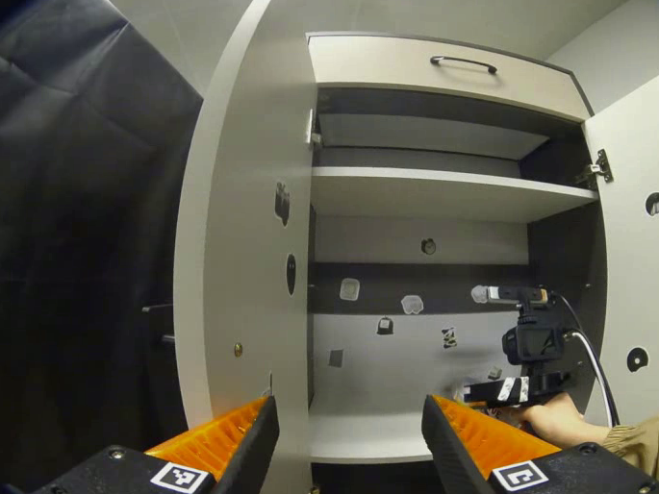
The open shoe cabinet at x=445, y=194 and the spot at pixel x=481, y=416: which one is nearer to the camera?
spot at pixel x=481, y=416
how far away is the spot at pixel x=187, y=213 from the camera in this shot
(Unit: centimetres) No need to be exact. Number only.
12
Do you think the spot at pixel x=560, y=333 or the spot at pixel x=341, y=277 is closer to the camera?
spot at pixel x=560, y=333
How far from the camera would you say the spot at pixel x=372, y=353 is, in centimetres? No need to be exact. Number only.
58
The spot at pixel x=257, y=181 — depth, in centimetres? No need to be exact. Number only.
19
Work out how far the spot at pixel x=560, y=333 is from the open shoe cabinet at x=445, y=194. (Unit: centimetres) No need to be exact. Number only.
28
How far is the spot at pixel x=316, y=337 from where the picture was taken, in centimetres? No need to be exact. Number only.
59
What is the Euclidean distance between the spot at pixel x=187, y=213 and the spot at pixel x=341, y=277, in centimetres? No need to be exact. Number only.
49
